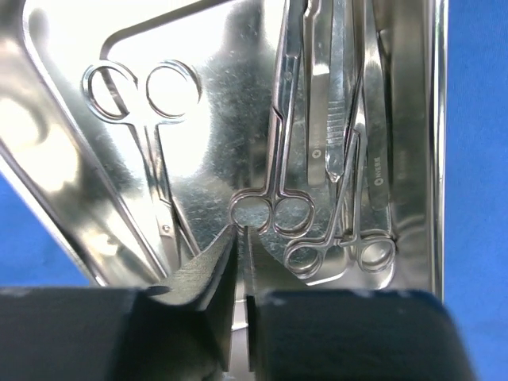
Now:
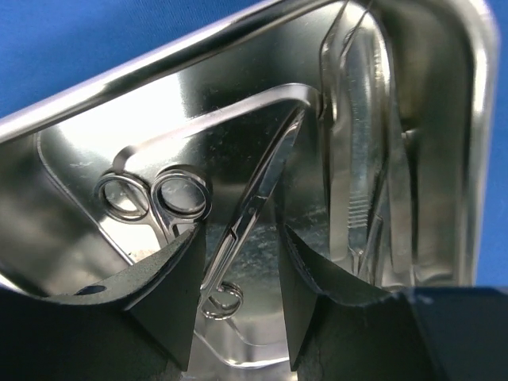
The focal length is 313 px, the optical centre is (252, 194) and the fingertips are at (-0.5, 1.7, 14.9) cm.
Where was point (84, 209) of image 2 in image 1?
[66, 105]
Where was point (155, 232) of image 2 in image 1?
[137, 135]
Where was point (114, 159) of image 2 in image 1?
[102, 47]
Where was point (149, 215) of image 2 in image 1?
[132, 114]
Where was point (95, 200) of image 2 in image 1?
[81, 93]
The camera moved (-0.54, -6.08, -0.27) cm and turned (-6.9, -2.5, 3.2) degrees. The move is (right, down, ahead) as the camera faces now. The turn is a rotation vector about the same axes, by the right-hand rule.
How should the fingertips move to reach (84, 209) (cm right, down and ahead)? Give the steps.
Match in image 1: (66, 105)
Lens distortion: small
Without the rotation = (66, 105) rotated by (6.9, 2.5, -3.2) degrees = (71, 76)
Shift in y = 76 - 209 = -133 px
Pixels from centre = 76 - 194 = -118 px
Depth = (focal length · move down - pixels from centre · move ahead) / shift = (313 · (-6.08) - (-118) · (-0.27)) / (-133) = (-1903.04 - 31.86) / (-133) = -1934.9 / (-133) = 14.5 cm
Right of the camera = (x - centre x) · depth / focal length = (84 - 252) · 14.5 / 313 = -7.8 cm
Down from the camera = (y - centre y) · depth / focal length = (209 - 194) · 14.5 / 313 = 0.7 cm
Offset = (right, down, depth) - fingertips = (-7.8, 0.7, 14.5) - (-0.5, 1.7, 14.9) = (-7.3, -1.0, -0.4) cm
Between the fingers? no
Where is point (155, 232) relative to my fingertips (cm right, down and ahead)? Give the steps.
Match in image 1: (137, 135)
Lens distortion: small
Without the rotation = (137, 135) rotated by (6.9, 2.5, -3.2) degrees = (145, 102)
Shift in y = 102 - 232 = -130 px
Pixels from centre = 102 - 194 = -92 px
Depth = (focal length · move down - pixels from centre · move ahead) / shift = (313 · (-6.08) - (-92) · (-0.27)) / (-130) = (-1903.04 - 24.84) / (-130) = -1927.88 / (-130) = 14.8 cm
Right of the camera = (x - centre x) · depth / focal length = (155 - 252) · 14.8 / 313 = -4.6 cm
Down from the camera = (y - centre y) · depth / focal length = (232 - 194) · 14.8 / 313 = 1.8 cm
Offset = (right, down, depth) - fingertips = (-4.6, 1.8, 14.8) - (-0.5, 1.7, 14.9) = (-4.1, 0.1, -0.1) cm
Between the fingers? maybe
